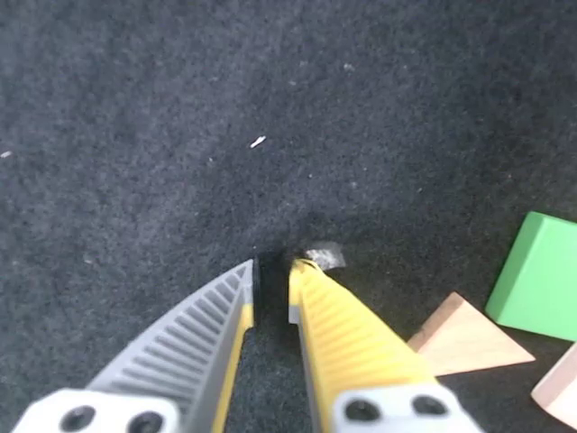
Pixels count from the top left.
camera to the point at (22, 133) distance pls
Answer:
4.4 in
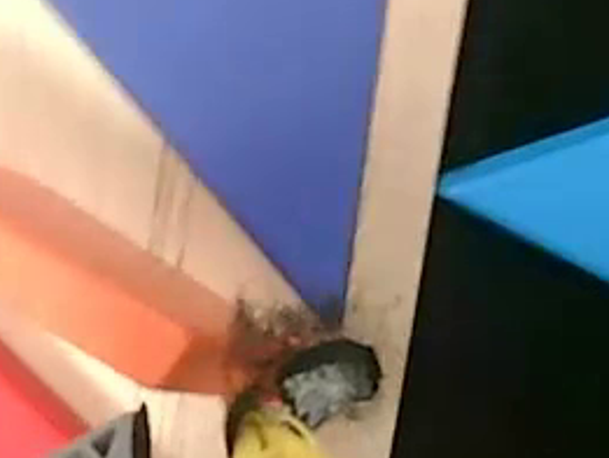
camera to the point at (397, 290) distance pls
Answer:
5.6 in
